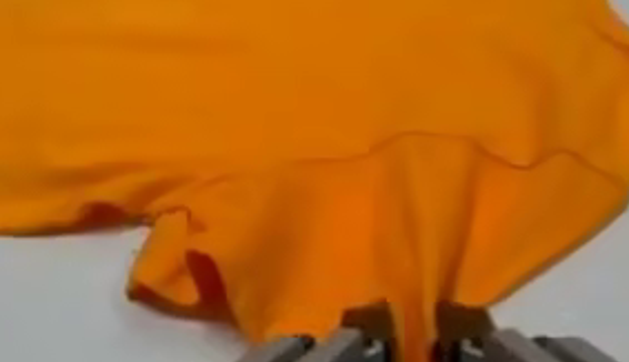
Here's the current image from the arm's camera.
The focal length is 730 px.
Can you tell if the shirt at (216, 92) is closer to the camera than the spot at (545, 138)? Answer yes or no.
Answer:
No.
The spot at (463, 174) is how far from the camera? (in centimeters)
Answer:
27 centimeters.
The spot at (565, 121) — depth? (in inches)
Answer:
12 inches.
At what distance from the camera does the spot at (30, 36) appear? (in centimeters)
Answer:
42 centimeters.
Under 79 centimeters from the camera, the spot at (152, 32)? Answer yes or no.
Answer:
Yes.
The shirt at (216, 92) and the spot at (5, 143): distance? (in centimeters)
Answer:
10 centimeters.
